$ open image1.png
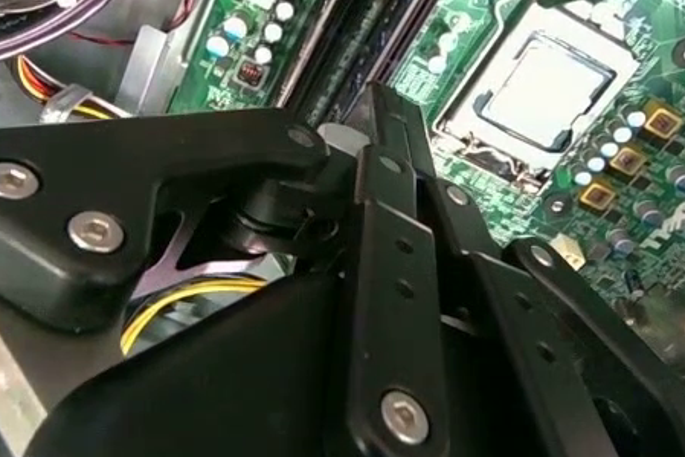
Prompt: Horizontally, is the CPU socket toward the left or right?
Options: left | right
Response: right

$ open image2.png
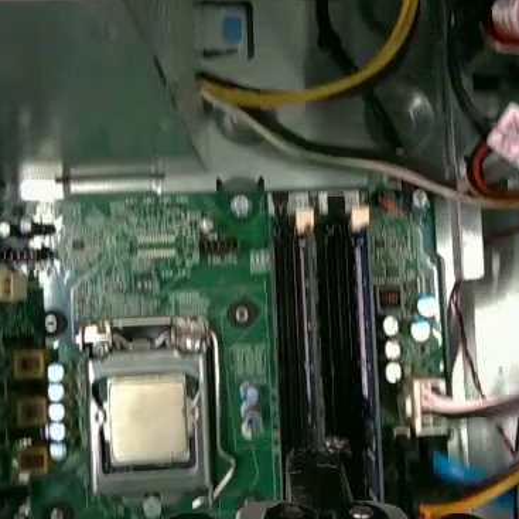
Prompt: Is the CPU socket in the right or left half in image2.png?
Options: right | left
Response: left

